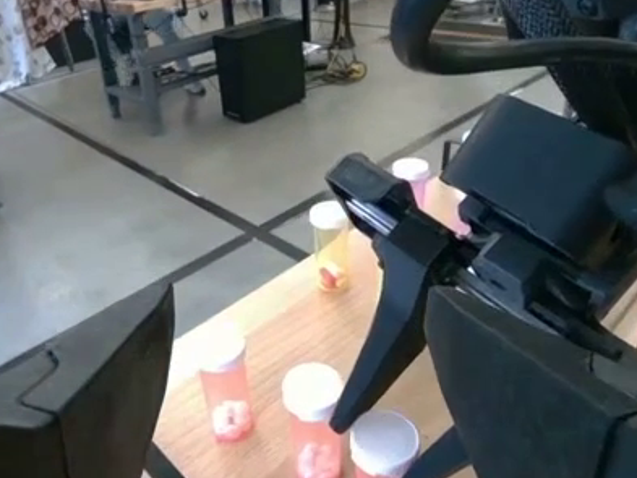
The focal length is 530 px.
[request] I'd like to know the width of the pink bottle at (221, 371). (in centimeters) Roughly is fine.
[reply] roughly 2 cm
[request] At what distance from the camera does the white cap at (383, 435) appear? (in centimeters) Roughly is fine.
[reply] About 21 cm.
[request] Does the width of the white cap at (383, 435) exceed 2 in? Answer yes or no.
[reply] no
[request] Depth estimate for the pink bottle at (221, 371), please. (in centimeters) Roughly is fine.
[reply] Looks like 25 cm.
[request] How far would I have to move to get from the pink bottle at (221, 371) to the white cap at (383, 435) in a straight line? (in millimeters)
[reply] That's roughly 82 mm.
